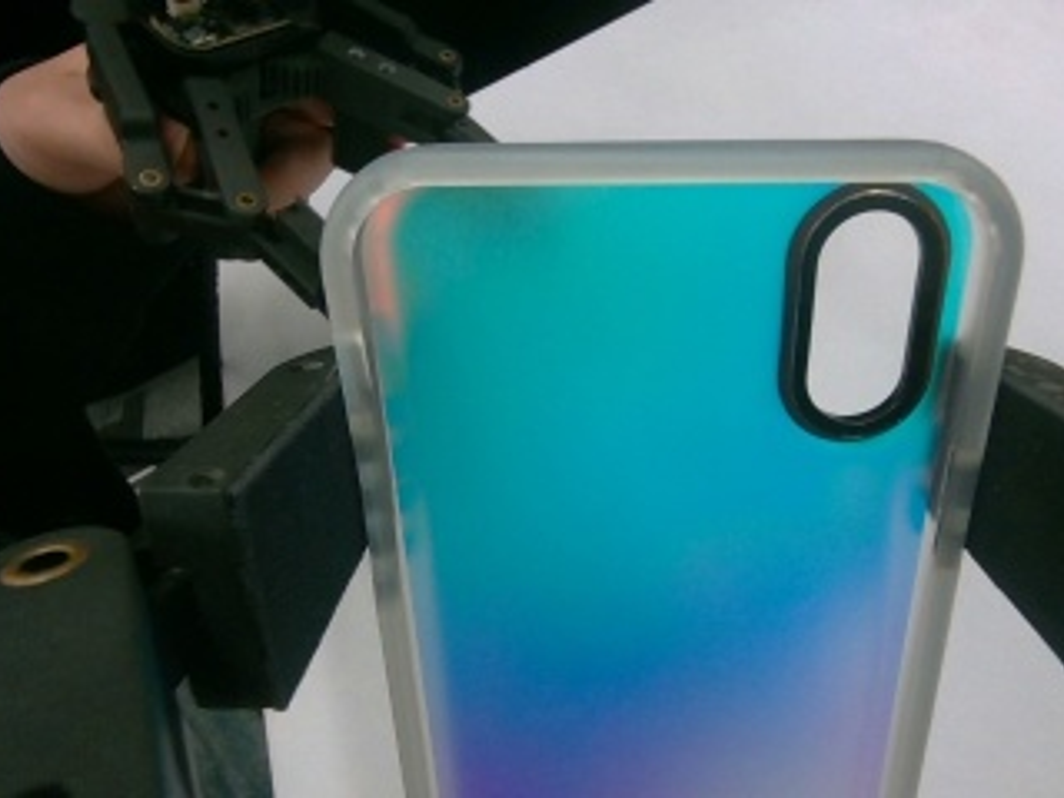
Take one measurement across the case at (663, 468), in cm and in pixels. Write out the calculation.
Physical size ≈ 6.8 cm
Endpoints: (357, 468), (979, 468)
Apparent size = 979 - 357 = 622 px
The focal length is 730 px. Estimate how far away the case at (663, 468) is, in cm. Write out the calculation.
Distance = focal length × physical size / apparent size = 730 × 6.8 / 622 = 8.0 cm
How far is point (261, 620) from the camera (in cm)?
6.6
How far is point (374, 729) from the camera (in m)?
0.252
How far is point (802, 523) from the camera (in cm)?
8.0
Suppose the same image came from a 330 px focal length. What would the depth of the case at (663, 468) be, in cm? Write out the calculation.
Distance = focal length × physical size / apparent size = 330 × 6.8 / 622 = 3.6 cm
